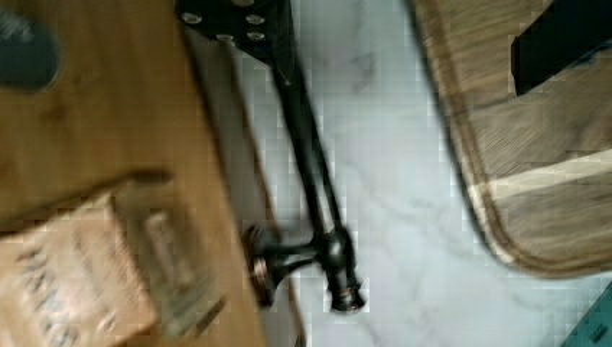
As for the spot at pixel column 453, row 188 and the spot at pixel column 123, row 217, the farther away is the spot at pixel column 453, row 188.
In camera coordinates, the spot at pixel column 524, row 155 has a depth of 0.34m.
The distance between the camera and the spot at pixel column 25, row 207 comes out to 0.25m.
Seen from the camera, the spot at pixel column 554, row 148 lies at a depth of 0.34m.
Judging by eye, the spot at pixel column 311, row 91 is 0.37m from the camera.
